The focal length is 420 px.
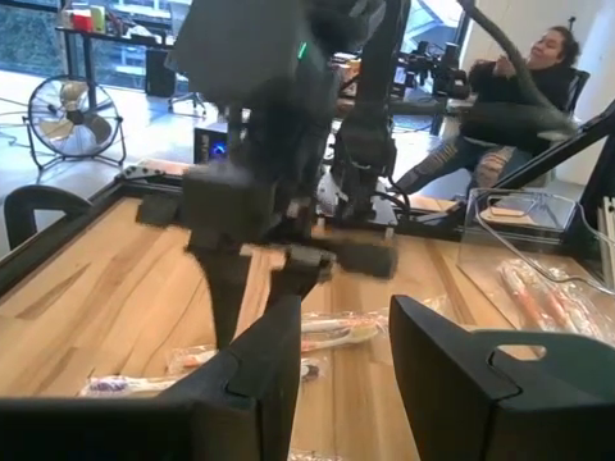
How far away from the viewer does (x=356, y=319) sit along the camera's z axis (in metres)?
0.442

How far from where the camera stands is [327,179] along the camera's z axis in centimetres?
66.6

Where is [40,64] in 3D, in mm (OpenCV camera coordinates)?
(-2721, -1690, 4244)

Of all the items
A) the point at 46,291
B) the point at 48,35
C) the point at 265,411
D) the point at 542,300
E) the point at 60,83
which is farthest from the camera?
the point at 48,35

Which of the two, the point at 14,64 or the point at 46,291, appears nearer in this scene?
the point at 46,291

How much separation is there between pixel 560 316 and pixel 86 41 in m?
4.588

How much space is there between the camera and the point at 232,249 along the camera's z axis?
0.280m

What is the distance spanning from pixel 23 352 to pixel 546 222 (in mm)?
706

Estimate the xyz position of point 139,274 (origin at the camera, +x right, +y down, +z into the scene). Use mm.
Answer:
(-188, 49, 464)

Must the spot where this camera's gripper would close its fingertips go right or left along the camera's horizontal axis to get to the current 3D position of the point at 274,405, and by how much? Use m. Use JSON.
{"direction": "left", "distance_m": 0.017}

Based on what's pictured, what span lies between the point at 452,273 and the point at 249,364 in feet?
1.761

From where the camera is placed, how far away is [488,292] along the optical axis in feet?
1.723

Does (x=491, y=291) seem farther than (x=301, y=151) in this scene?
Yes

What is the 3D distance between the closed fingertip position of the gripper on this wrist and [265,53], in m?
0.138

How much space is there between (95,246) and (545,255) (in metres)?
0.646

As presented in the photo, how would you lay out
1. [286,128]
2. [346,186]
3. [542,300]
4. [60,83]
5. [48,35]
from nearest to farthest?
[286,128] → [542,300] → [346,186] → [60,83] → [48,35]

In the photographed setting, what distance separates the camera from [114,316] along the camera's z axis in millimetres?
398

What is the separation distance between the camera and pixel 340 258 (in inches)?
9.76

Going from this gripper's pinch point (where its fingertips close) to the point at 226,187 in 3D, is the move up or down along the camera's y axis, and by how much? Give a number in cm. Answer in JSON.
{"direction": "up", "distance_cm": 4.2}

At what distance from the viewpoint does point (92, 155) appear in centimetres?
318.0

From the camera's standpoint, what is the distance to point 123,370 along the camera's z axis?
34.0cm

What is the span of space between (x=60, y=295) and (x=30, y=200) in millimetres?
182

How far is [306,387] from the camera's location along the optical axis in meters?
0.351

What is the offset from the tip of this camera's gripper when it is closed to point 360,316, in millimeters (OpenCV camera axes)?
(46, 74, 339)

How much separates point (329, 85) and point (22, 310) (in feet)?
1.149

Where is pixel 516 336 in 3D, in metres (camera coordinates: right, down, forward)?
(0.167, 0.084, 0.325)

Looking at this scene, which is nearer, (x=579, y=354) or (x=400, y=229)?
(x=579, y=354)
